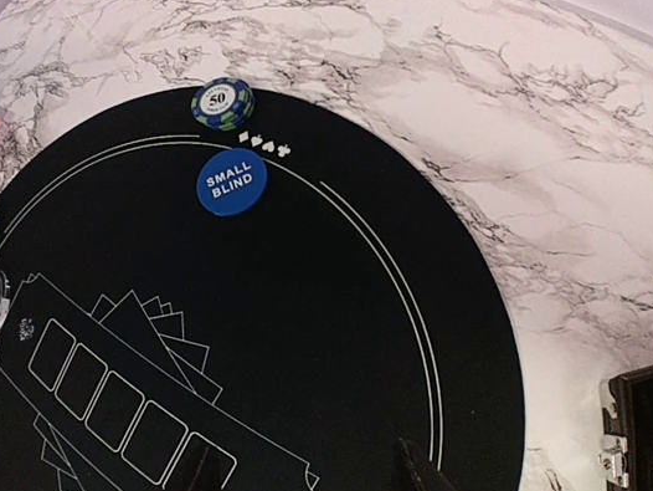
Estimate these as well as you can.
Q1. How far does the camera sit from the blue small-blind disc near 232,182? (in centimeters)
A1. 27.4 centimeters

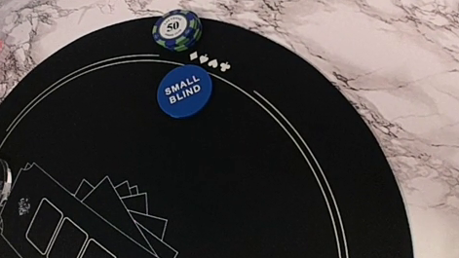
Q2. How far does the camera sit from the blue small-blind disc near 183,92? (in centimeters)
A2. 27.5 centimeters

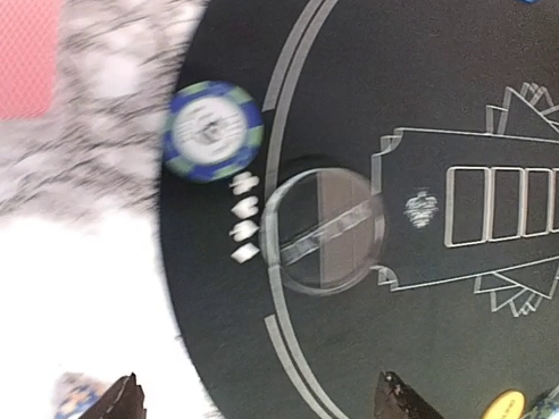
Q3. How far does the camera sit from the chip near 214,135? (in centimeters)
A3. 15.4 centimeters

